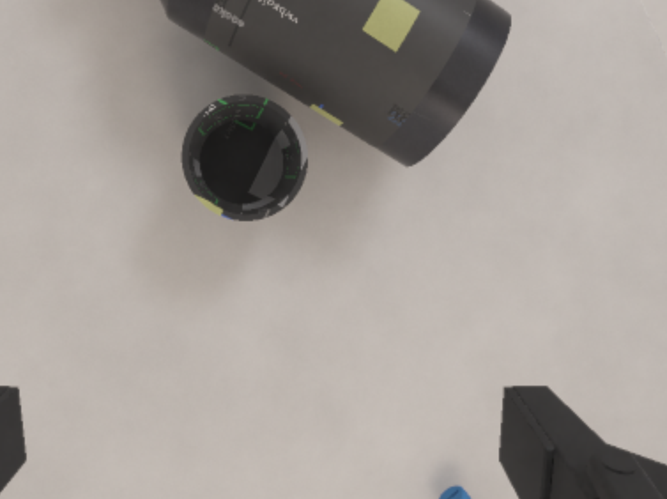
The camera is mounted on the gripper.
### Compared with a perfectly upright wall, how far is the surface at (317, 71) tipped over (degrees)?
37 deg

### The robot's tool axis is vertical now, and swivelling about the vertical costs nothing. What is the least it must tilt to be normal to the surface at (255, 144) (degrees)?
0 deg

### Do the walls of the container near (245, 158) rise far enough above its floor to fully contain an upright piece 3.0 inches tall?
no

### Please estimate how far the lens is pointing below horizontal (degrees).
78 deg

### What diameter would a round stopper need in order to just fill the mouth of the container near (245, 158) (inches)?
1.6 inches

